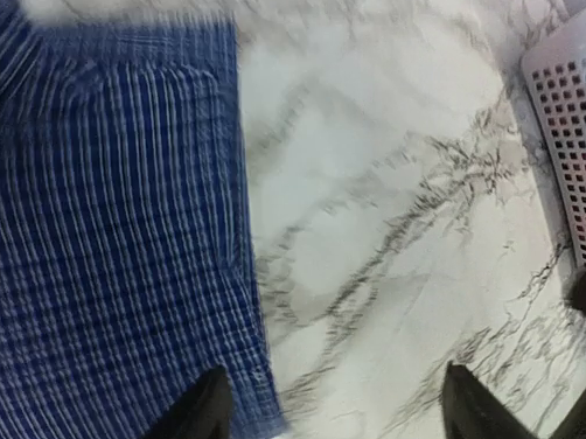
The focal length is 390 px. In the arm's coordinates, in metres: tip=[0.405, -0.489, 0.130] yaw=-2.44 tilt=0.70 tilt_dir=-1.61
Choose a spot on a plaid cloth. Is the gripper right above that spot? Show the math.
Plaid cloth: at (104, 278)
Going straight down, the gripper lands at: (230, 304)
Offset right in the picture ≈ -0.062 m
Offset up in the picture ≈ 0.015 m
Picture right, in the arm's axes = (cos(yaw), sin(yaw)) = (cos(-2.44), sin(-2.44)) = (-0.764, -0.645)
Picture up, in the arm's axes = (-sin(yaw), cos(yaw)) = (0.645, -0.764)
Move = offset right × picture right + offset up × picture up = -0.062 × (-0.764, -0.645) + 0.015 × (0.645, -0.764) = (0.057, 0.029) m
New position = tip + move = (0.405, -0.489) + (0.057, 0.029) = (0.462, -0.460) m
Distance to move = √(0.057² + 0.029²) = 0.064 m
Lined up (within 0.02 m)? 0.064 ≥ 0.02, so no
